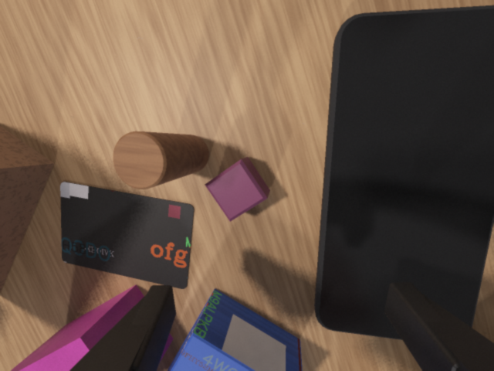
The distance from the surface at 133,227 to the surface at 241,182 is 3.1 inches.
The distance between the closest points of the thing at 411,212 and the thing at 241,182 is 1.0 inches.
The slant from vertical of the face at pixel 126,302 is 0 deg.
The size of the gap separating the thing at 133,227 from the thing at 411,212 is 2.7 inches.
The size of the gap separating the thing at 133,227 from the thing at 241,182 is 0.8 inches.
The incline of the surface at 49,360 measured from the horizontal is 1 deg.
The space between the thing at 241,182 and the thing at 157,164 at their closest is 0.3 inches.
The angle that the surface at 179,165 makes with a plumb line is 0 deg.
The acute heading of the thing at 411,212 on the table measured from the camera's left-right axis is 89 deg.
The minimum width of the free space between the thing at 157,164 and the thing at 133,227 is 0.7 inches.
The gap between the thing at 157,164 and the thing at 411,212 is 2.4 inches.
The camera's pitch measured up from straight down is 14 deg.
